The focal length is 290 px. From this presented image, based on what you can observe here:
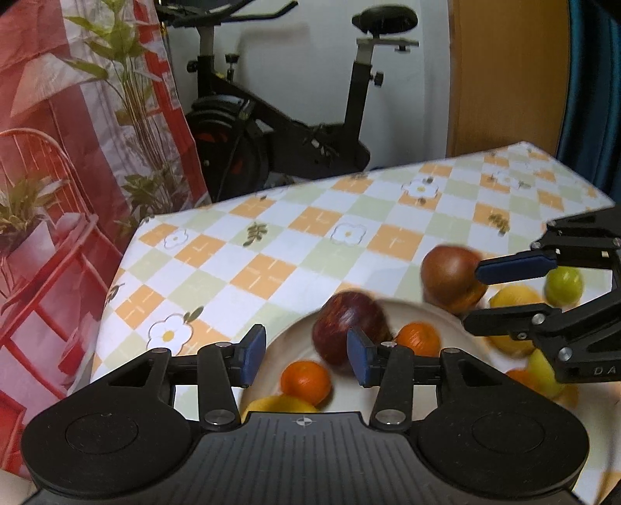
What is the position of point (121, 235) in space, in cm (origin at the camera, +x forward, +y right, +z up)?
(72.4, -53.4, 7.6)

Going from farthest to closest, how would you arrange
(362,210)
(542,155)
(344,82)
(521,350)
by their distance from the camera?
(344,82), (542,155), (362,210), (521,350)

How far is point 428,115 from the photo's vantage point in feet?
3.48

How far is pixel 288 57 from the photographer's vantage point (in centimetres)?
102.3

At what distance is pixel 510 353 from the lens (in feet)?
0.65

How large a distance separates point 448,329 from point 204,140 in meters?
1.14

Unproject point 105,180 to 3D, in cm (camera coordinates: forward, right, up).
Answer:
(64.4, -55.1, 22.6)

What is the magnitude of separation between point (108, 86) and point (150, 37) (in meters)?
0.25

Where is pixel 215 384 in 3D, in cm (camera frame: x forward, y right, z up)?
(7.7, -2.6, -3.6)

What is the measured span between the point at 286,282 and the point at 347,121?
0.82 metres

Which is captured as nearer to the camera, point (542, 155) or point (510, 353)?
point (510, 353)

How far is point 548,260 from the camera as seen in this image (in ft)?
0.42

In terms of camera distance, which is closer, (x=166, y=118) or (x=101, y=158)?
(x=101, y=158)

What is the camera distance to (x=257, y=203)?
435 mm

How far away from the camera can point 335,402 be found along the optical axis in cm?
20.1

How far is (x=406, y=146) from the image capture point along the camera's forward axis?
1.20 metres

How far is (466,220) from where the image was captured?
34.1cm

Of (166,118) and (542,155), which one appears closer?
(542,155)

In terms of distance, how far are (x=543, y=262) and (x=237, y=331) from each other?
257 mm

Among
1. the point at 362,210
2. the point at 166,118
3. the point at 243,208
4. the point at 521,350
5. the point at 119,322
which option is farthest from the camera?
the point at 166,118

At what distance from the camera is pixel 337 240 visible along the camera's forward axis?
345 millimetres

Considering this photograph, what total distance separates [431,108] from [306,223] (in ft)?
3.39

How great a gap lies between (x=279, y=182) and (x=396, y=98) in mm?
671
